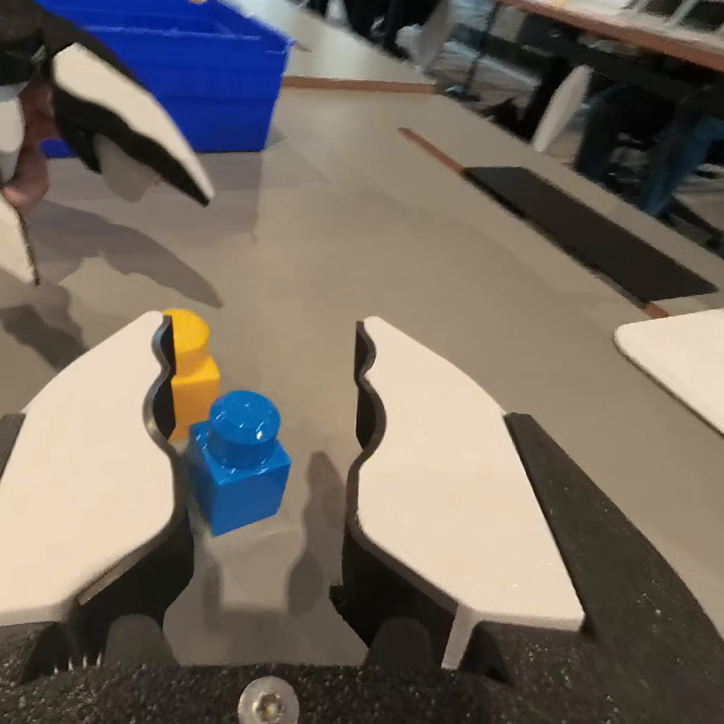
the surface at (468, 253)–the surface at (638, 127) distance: 2.094 m.
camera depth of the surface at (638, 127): 2.153 m.
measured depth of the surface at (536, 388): 0.334 m.
